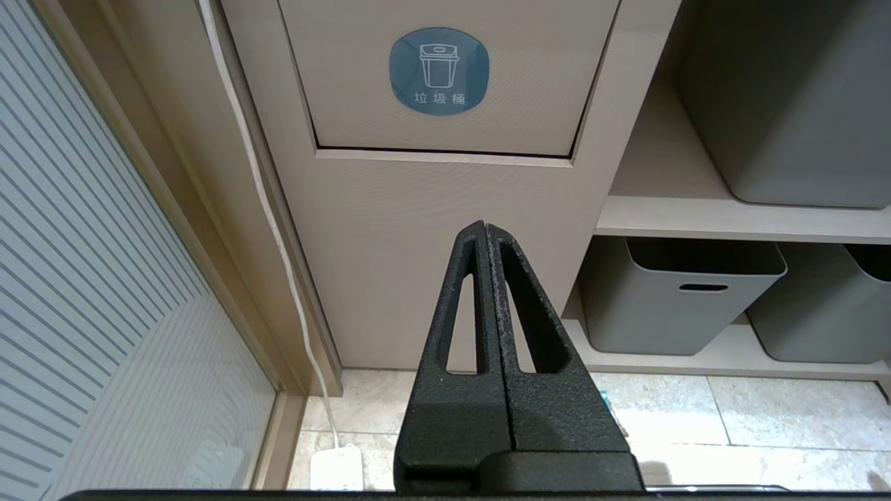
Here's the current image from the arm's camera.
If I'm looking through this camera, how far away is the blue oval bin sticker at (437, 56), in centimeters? 43.9 centimeters
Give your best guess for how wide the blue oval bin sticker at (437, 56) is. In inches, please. 3.9 inches
